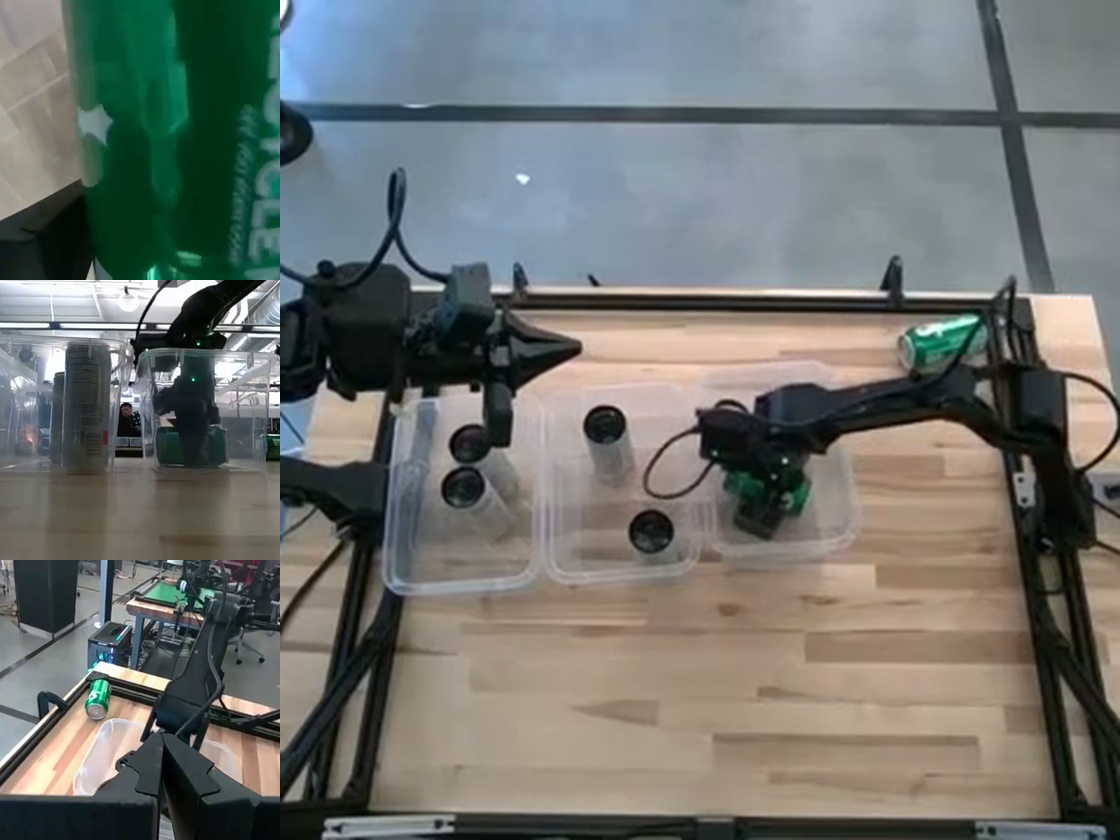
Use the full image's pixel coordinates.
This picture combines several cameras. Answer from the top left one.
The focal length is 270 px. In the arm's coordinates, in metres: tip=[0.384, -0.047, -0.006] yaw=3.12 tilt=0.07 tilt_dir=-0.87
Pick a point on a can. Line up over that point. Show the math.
Can: pixel (214, 108)
Spot straight below the gripper: (195, 179)
Error right in the picture ~ 0.001 m
Error up in the picture ~ 0.039 m
Picture right, in the arm's axes = (cos(yaw), sin(yaw)) = (cos(3.12), sin(3.12)) = (-1.000, 0.022)
Picture up, in the arm's axes = (-sin(yaw), cos(yaw)) = (-0.022, -1.000)
Move = error right * picture right + error up * picture up = 0.001 * (-1.000, 0.022) + 0.039 * (-0.022, -1.000) = (-0.002, -0.039) m
New position = tip + move = (0.384, -0.047) + (-0.002, -0.039) = (0.382, -0.086) m
Distance to move = sqrt((-0.002)**2 + (-0.039)**2) = 0.039 m
Lined up before the move (within 0.02 m)? 0.039 >= 0.02, so no
